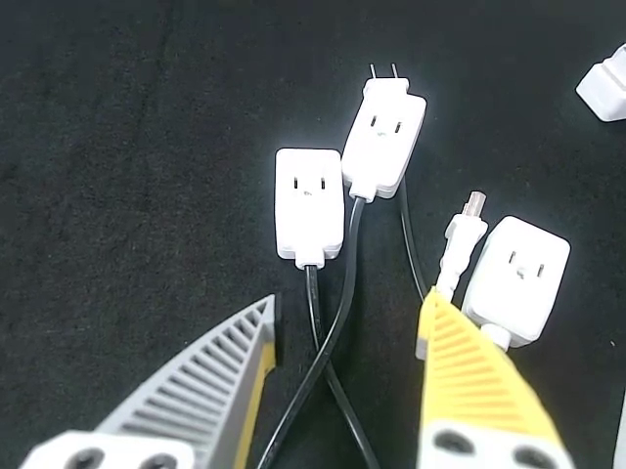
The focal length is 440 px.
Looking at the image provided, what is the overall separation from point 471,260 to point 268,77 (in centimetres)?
14.6

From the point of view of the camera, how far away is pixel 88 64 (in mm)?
245

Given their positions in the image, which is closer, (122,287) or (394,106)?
(122,287)

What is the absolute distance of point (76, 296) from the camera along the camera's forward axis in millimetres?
184

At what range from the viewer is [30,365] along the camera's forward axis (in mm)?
171

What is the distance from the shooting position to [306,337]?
7.22 inches

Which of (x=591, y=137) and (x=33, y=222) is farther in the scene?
(x=591, y=137)

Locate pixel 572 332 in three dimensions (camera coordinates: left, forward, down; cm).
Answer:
(-11.6, 19.2, 4.5)

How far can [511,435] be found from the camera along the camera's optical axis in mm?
81

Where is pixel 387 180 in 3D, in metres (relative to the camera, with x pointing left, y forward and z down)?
(-0.038, 0.201, -0.022)

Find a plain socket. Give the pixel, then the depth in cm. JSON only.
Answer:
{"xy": [310, 203], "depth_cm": 19.0}

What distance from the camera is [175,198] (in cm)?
20.9

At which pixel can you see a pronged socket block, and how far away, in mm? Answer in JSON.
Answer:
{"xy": [384, 136], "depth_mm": 206}

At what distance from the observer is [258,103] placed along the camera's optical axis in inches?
9.48

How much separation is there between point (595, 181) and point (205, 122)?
0.20 m

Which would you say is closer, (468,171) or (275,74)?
(468,171)

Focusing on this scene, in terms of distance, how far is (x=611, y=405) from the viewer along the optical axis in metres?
0.18

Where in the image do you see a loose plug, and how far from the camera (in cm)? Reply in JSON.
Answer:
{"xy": [463, 234], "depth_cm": 19.0}

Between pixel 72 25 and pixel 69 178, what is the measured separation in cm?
10.8
